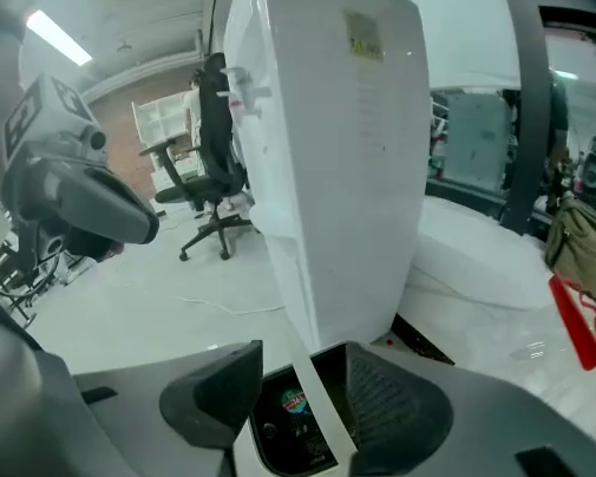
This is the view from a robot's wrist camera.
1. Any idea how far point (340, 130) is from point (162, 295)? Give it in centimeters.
Around 119.9 cm
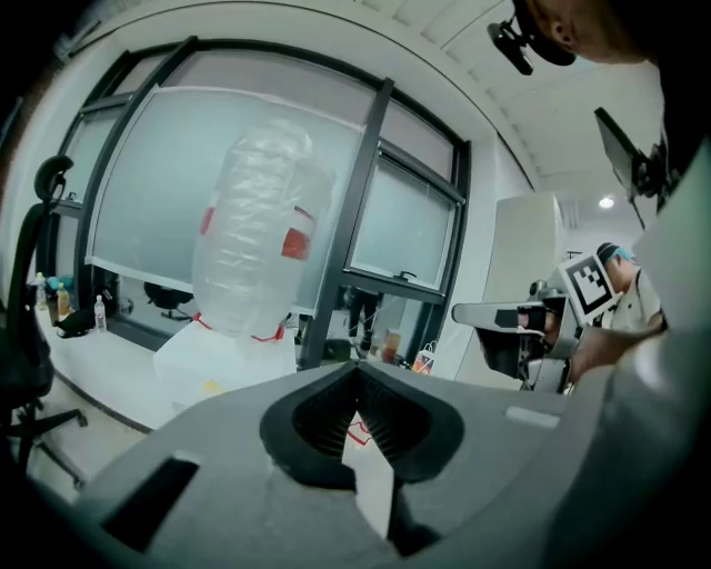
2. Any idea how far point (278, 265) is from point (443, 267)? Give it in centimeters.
Around 127.7 cm
